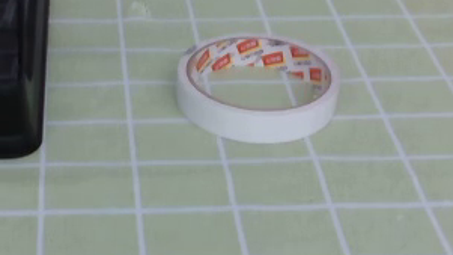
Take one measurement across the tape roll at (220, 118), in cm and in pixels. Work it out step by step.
Physical size ≈ 9.0 cm
Opposite edges: (176, 85), (337, 93)
Size in pixels = √((337 − 176)² + (93 − 85)²) = 161 px
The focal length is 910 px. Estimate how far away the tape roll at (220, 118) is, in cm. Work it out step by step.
Distance = focal length × physical size ÷ size in pixels = 910 × 9.0 ÷ 161 = 50.9 cm
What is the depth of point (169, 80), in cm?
54.5
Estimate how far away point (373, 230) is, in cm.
45.1
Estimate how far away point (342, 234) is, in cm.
44.7
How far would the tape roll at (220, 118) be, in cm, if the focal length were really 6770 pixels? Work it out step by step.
Distance = focal length × physical size ÷ size in pixels = 6770 × 9.0 ÷ 161 = 378.4 cm
